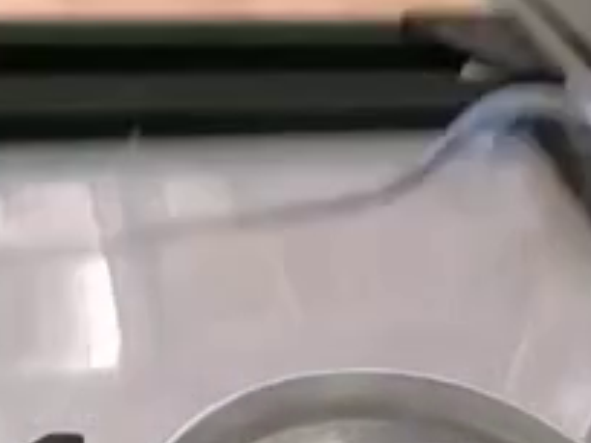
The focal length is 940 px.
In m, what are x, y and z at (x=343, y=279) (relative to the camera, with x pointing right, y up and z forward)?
(0.017, -0.021, 0.339)

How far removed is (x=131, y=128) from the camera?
1.278 ft

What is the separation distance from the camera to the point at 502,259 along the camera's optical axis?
362 mm

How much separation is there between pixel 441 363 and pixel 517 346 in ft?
0.100

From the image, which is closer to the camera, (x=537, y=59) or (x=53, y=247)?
(x=53, y=247)

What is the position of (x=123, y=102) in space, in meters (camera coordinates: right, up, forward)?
(-0.070, 0.047, 0.390)

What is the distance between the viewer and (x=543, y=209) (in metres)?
0.390

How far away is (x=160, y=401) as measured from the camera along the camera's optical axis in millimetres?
282

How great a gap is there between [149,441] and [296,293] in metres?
0.084

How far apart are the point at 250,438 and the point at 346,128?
0.324m

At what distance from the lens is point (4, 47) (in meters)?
0.409

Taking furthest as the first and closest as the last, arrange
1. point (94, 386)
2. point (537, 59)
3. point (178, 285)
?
point (537, 59), point (178, 285), point (94, 386)

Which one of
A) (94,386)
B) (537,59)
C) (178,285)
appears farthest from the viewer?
(537,59)

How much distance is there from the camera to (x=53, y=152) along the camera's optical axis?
1.236 ft

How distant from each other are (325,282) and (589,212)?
12.5 cm

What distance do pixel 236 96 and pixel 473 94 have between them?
107mm

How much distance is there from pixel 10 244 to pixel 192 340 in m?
0.078

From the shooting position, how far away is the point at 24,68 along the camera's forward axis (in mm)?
414

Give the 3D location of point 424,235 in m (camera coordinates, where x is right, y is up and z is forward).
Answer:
(0.049, -0.006, 0.365)

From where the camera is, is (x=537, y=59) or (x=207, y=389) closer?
(x=207, y=389)

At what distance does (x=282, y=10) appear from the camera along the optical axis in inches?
19.14

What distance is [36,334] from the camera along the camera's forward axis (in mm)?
297

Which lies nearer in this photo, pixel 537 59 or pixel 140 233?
pixel 140 233
